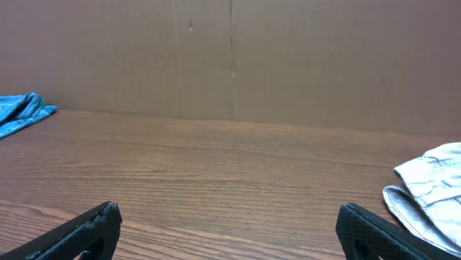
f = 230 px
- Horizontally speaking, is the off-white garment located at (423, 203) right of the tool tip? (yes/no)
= Yes
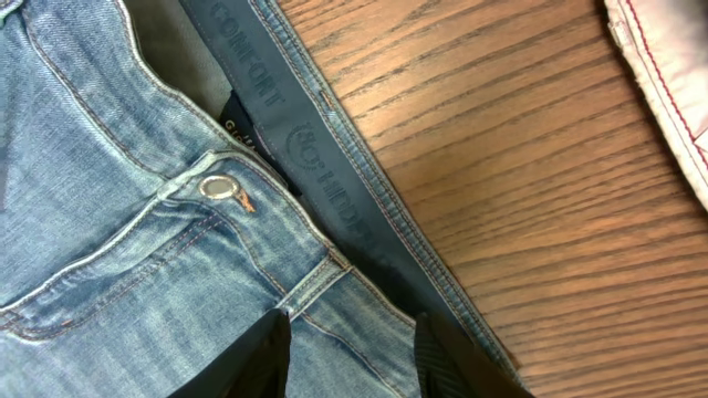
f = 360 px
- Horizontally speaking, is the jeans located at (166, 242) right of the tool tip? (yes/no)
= No
